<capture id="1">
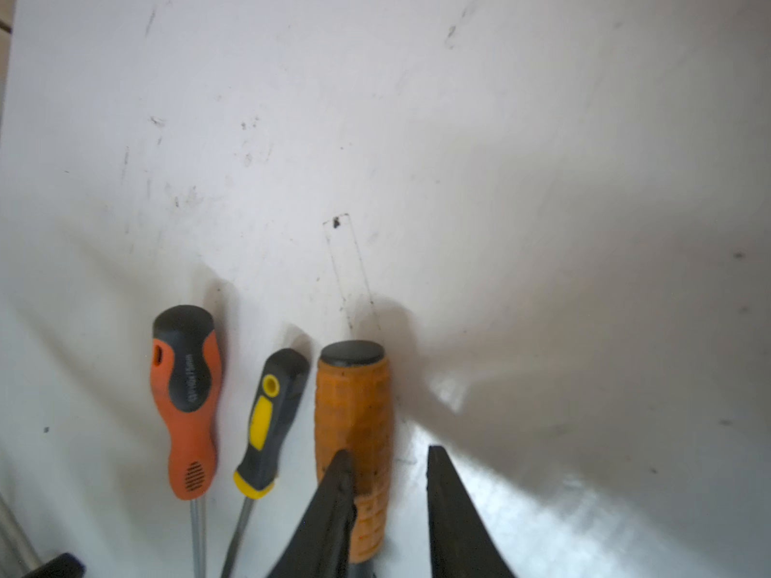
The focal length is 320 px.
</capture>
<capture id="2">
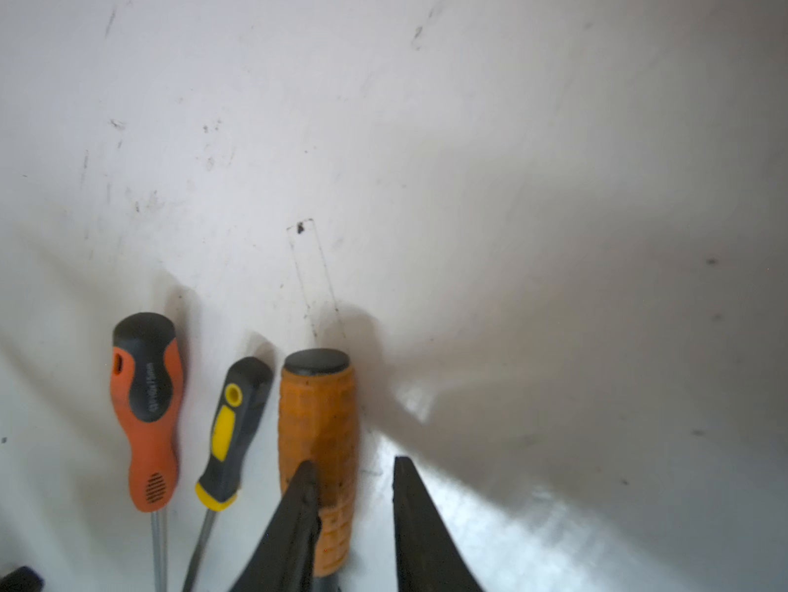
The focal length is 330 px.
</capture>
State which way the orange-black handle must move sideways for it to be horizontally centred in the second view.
right
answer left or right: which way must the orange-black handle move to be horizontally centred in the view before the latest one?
right
